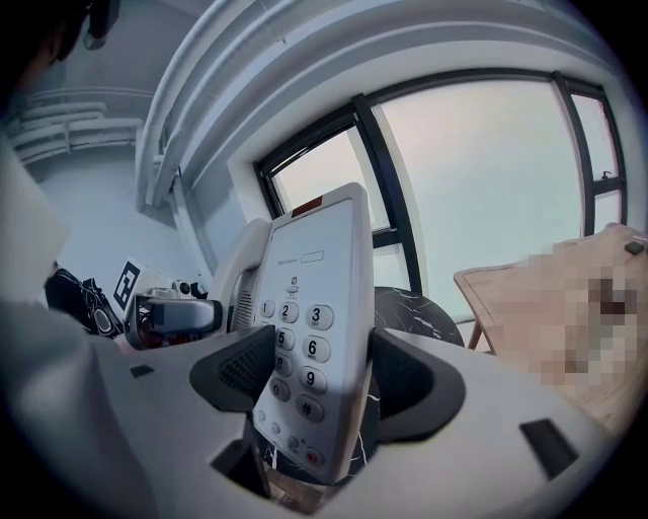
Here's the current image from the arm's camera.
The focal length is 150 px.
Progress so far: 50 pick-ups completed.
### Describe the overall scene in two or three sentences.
A wide, fisheye view shows a room with pale walls, white pipes overhead and large dark-framed windows. A wooden table with a pixelated area on top stands on the right, and some dark and grey equipment is on the left. A gripper with black fingers is in the foreground, closed around a white object.

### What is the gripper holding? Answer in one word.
Telephone

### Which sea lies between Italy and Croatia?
The Adriatic Sea lies between Italy and Croatia.

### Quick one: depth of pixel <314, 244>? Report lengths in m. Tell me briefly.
0.102m or so.

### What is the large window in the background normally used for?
It is normally used to let daylight into the room.

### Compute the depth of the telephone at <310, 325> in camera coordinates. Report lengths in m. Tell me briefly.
Maybe 0.087m.

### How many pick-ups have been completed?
50 pick-ups have been completed.

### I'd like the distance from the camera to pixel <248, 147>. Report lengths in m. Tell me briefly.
Looks like 0.848m.

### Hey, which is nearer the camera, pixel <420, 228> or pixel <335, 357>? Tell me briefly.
Pixel <335, 357>.

